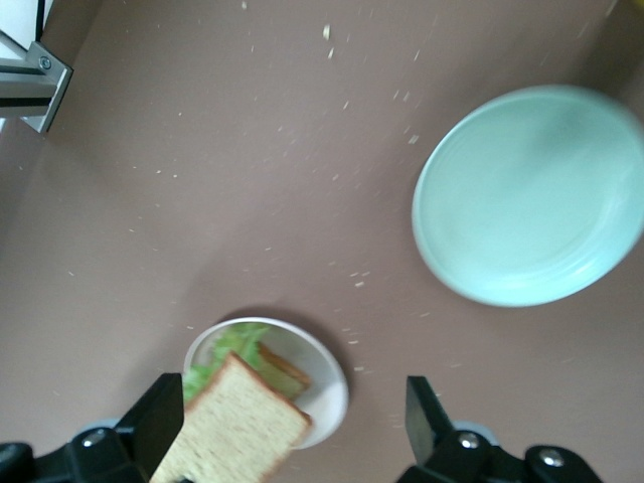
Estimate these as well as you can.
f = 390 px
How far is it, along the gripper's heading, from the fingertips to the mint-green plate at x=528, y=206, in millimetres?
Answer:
approximately 208 mm
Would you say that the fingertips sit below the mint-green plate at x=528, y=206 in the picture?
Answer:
yes
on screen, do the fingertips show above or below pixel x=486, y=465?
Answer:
above
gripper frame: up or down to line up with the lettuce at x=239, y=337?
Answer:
down
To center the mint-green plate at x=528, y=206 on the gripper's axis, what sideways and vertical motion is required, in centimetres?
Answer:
20.5 cm right and 7.0 cm up
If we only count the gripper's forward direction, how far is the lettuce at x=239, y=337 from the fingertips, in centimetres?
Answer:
approximately 27.5 cm
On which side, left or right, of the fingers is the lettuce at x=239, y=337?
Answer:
left
